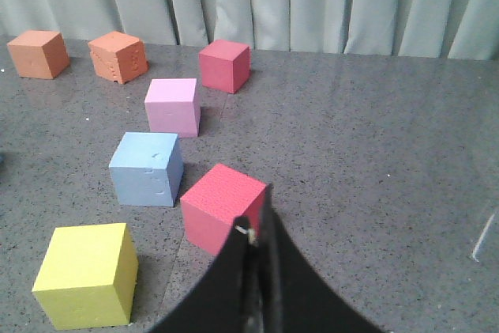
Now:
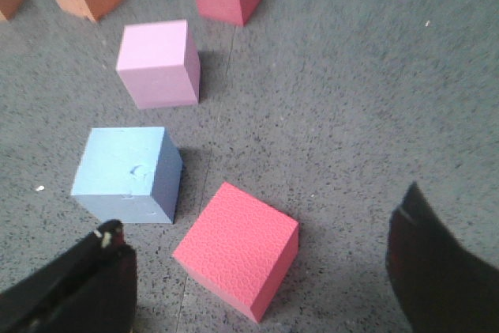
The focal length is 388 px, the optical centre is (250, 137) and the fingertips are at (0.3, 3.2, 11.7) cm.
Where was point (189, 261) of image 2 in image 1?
[192, 201]
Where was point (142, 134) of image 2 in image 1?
[161, 136]
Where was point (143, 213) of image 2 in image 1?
[154, 193]
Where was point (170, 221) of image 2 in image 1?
[172, 203]
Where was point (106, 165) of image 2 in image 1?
[134, 152]
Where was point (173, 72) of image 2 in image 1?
[184, 107]
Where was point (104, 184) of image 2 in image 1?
[133, 162]
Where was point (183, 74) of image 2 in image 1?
[191, 110]
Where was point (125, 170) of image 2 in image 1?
[148, 155]
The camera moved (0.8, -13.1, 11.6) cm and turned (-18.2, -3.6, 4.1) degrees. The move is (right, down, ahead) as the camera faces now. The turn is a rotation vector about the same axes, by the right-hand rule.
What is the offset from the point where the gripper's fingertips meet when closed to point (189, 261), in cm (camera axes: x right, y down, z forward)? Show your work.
Match in image 1: (192, 201)
Lens distortion: small
Without the rotation = (192, 201) rotated by (18.2, 3.6, -4.1) degrees = (217, 80)
Shift in y = 80 - 261 = -181 px
Pixels from centre = 80 - 137 = -57 px
Depth = (focal length * move down - pixels from centre * move ahead) / shift = (388 * (-13.1) - (-57) * 11.6) / (-181) = (-5082.8 - (-661.2)) / (-181) = -4421.6 / (-181) = 24.4 cm
Right of the camera = (x - centre x) * depth / focal length = (189 - 250) * 24.4 / 388 = -3.8 cm
Down from the camera = (y - centre y) * depth / focal length = (261 - 137) * 24.4 / 388 = 7.8 cm
From the fingertips = (right, down, depth) - fingertips = (-3.8, 7.8, 24.4) - (0.3, 3.2, 11.7) = (-4.1, 4.6, 12.7) cm
Would the fingertips close on that exact spot? no
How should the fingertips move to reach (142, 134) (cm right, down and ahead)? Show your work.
Match in image 1: (161, 136)
Lens distortion: small
Without the rotation = (161, 136) rotated by (18.2, 3.6, -4.1) degrees = (178, 15)
Shift in y = 15 - 134 = -119 px
Pixels from centre = 15 - 137 = -122 px
Depth = (focal length * move down - pixels from centre * move ahead) / shift = (388 * (-13.1) - (-122) * 11.6) / (-119) = (-5082.8 - (-1415.2)) / (-119) = -3667.6 / (-119) = 30.8 cm
Right of the camera = (x - centre x) * depth / focal length = (142 - 250) * 30.8 / 388 = -8.6 cm
Down from the camera = (y - centre y) * depth / focal length = (134 - 137) * 30.8 / 388 = -0.2 cm
From the fingertips = (right, down, depth) - fingertips = (-8.6, -0.2, 30.8) - (0.3, 3.2, 11.7) = (-8.9, -3.4, 19.1) cm
Would the fingertips close on that exact spot? no
